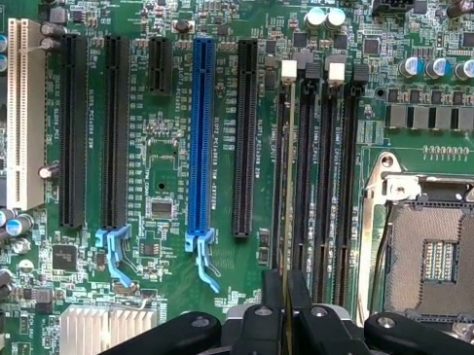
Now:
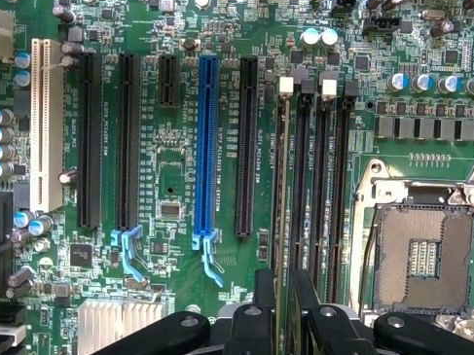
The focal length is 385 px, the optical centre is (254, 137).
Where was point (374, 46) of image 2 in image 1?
[385, 28]
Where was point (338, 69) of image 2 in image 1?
[345, 53]
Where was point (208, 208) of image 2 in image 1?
[203, 206]
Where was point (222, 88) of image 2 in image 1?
[218, 75]
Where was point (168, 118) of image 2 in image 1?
[160, 107]
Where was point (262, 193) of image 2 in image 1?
[262, 189]
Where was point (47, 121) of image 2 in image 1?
[25, 109]
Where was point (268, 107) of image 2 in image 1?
[268, 95]
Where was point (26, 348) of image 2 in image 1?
out of view
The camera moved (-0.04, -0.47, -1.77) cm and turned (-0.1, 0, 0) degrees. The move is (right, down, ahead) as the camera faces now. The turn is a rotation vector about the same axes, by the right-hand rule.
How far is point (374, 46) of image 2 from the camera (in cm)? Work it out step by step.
In image 1: (385, 28)
Lens distortion: small
With the camera's turn undone = (385, 28) rotated by (0.1, 0, 0) degrees = (385, 27)
Parallax in y = 27 - 46 = -19 px
Pixels from centre = 27 - 137 = -110 px
Depth = (focal length × move down - pixels from centre × move ahead) / parallax = (385 × (-0.47) - (-110) × (-1.77)) / (-19) = (-180.95 - 194.7) / (-19) = -375.65 / (-19) = 19.8 cm
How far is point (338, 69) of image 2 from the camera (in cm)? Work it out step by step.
In image 1: (345, 53)
Lens distortion: small
With the camera's turn undone = (345, 53) rotated by (0.1, 0, 0) degrees = (345, 52)
Parallax in y = 52 - 69 = -17 px
Pixels from centre = 52 - 137 = -85 px
Depth = (focal length × move down - pixels from centre × move ahead) / parallax = (385 × (-0.47) - (-85) × (-1.77)) / (-17) = (-180.95 - 150.45) / (-17) = -331.4 / (-17) = 19.5 cm
